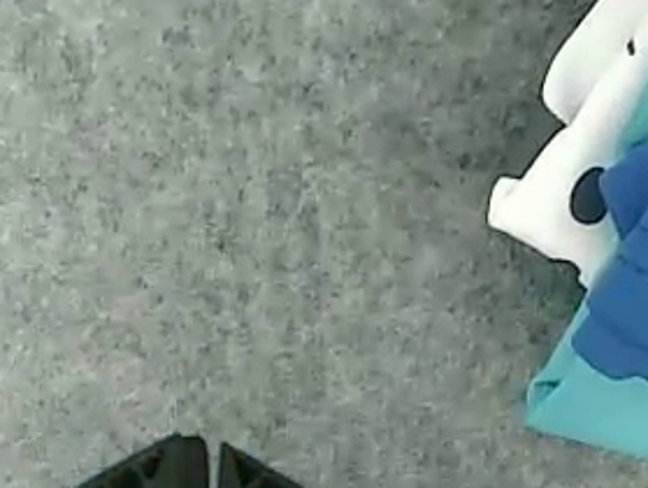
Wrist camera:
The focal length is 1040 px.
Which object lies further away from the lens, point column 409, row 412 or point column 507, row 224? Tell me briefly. Farther: point column 409, row 412
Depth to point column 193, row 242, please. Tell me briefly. Depth: 9.2 in.
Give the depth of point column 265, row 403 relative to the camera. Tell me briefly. Roughly 9.6 in from the viewpoint.
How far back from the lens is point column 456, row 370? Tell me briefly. It's about 9.6 in away.
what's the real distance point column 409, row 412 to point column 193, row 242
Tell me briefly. Looks like 2.6 in.
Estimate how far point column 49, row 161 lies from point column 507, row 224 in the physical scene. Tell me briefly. I get 3.9 in.
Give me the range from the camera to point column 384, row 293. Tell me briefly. 9.4 in or so.
